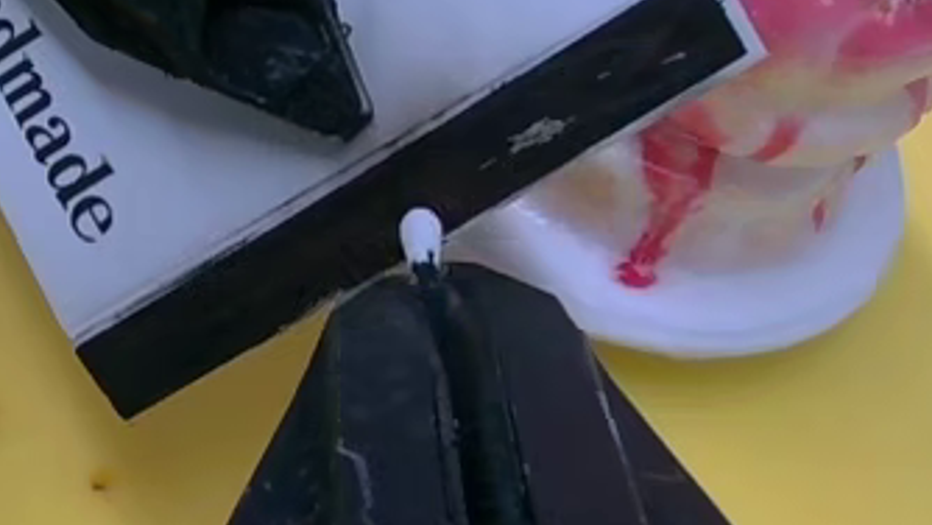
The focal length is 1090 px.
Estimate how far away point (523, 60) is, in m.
0.122
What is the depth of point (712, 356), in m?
0.196
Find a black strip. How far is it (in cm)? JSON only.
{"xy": [671, 40], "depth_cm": 12.3}
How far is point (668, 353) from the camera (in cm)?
19.4
